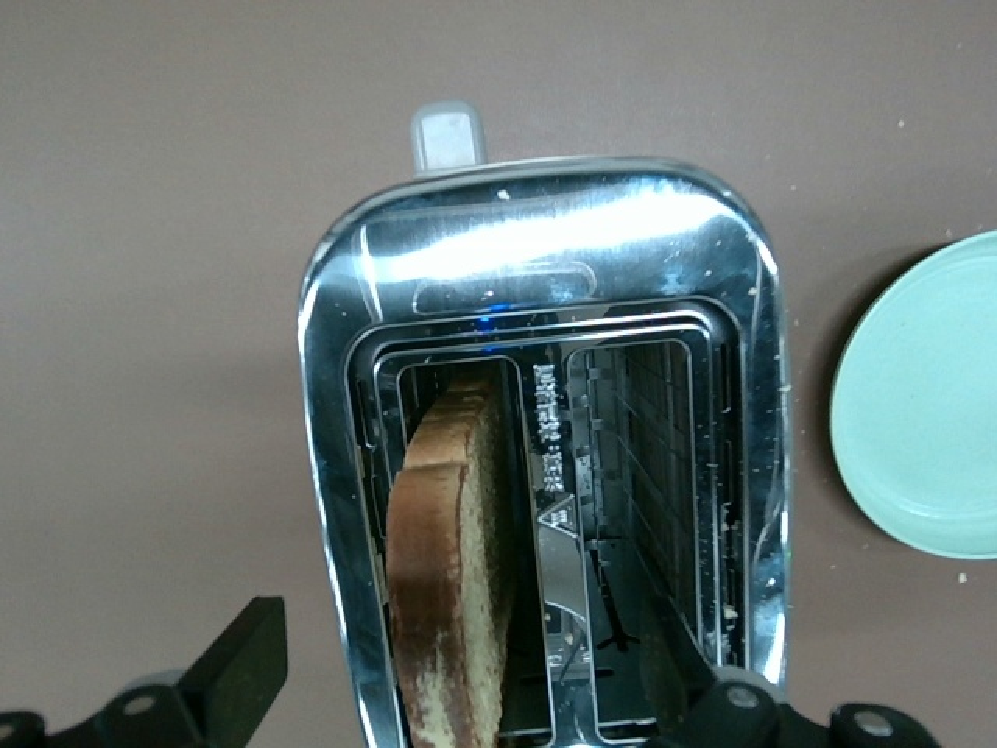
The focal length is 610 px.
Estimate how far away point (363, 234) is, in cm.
17.2
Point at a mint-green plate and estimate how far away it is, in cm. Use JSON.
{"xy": [915, 385], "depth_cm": 36.4}
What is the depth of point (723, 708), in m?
0.101
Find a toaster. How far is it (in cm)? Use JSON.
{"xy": [611, 281], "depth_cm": 17.5}
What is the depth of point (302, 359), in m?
0.180
